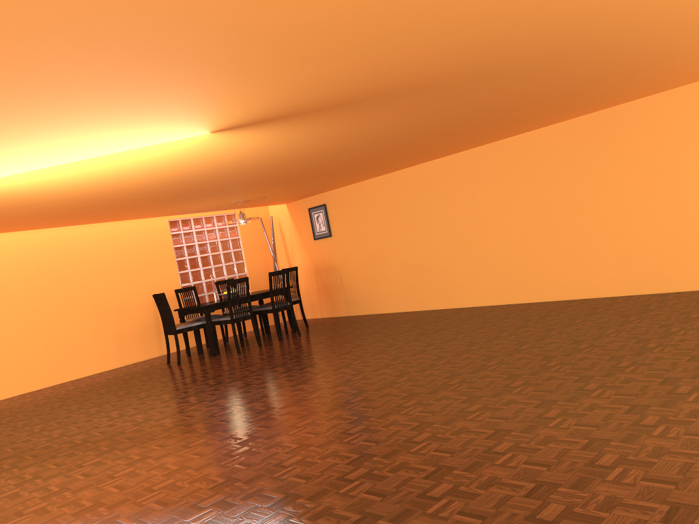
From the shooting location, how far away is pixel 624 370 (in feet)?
10.4

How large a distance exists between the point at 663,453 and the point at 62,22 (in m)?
2.39

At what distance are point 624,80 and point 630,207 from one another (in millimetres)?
1495

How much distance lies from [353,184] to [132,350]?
3452mm

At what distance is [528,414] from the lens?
2762 millimetres

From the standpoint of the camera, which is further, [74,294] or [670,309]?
[74,294]

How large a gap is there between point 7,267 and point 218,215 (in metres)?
2.78

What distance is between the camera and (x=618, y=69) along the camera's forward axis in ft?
12.9

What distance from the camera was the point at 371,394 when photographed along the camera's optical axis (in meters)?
3.67

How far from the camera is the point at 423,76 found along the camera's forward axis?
3192 millimetres

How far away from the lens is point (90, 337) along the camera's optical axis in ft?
23.4

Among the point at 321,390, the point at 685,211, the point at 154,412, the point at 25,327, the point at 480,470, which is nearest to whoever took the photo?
the point at 480,470

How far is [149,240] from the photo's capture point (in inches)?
306

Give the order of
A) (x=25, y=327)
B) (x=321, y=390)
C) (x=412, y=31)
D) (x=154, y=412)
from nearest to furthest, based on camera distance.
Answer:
(x=412, y=31) < (x=321, y=390) < (x=154, y=412) < (x=25, y=327)

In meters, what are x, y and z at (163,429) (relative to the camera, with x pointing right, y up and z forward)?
(-1.16, -1.05, 3.78)

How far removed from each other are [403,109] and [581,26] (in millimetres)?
1314

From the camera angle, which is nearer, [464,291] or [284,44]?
[284,44]

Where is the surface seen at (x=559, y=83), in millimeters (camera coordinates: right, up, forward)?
(1388, 1180, 4003)

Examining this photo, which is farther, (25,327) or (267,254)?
(267,254)

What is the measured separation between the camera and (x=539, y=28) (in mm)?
2731

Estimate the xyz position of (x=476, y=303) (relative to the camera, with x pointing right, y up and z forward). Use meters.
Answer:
(1.42, -0.47, 6.77)

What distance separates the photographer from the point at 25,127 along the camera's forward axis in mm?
2784

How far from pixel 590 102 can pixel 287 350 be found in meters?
3.62
